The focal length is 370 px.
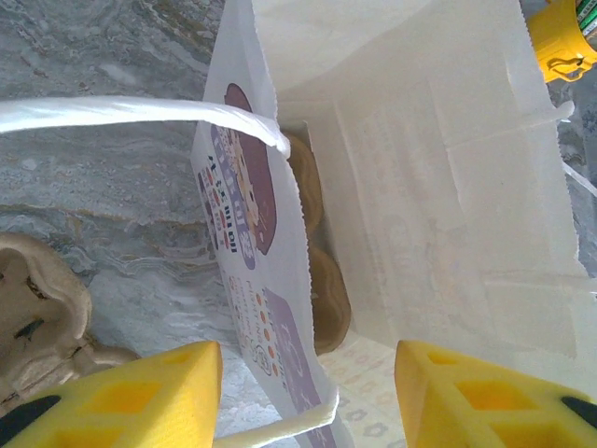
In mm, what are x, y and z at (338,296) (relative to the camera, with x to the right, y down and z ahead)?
(33, 68, 347)

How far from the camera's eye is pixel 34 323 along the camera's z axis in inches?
11.37

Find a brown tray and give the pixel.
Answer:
(317,271)

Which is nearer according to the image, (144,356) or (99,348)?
(99,348)

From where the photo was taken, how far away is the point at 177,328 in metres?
0.348

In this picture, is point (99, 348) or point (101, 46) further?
point (101, 46)

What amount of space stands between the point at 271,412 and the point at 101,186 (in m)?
0.277

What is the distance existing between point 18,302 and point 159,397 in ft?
0.980

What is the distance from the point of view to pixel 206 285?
36.0 cm

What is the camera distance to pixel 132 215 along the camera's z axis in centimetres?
34.1

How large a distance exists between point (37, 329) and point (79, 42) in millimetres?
256

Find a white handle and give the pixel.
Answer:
(140, 112)

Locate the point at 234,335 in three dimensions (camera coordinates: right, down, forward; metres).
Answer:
(-0.069, 0.111, 0.366)

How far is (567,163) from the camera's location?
22.33 inches

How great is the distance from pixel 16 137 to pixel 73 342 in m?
0.184

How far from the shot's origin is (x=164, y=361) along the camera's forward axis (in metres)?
0.077

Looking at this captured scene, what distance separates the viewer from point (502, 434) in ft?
0.184

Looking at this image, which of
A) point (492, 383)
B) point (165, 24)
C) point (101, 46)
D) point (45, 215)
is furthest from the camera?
point (165, 24)

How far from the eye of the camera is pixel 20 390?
25.3 cm
